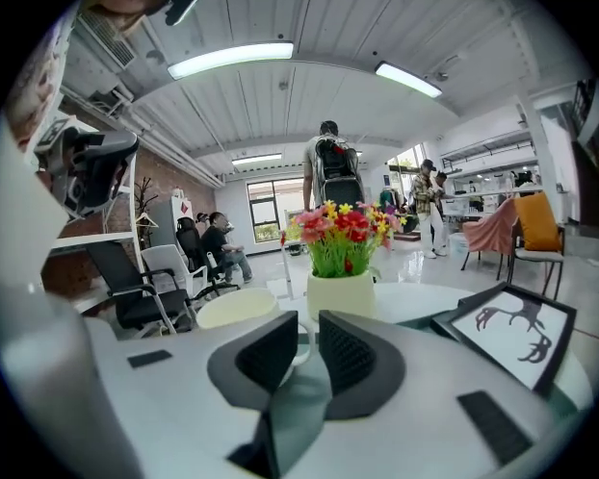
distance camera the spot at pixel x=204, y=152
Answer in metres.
Roughly 2.733 m

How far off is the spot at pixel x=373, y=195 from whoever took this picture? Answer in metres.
Roughly 4.963 m

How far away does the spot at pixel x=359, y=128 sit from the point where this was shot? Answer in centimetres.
Roughly 285.7 cm

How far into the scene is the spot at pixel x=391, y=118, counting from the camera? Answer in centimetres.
Roughly 236.0 cm

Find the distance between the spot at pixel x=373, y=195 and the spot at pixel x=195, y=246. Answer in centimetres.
Roughly 554.2 cm

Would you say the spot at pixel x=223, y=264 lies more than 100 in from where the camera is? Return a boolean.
False

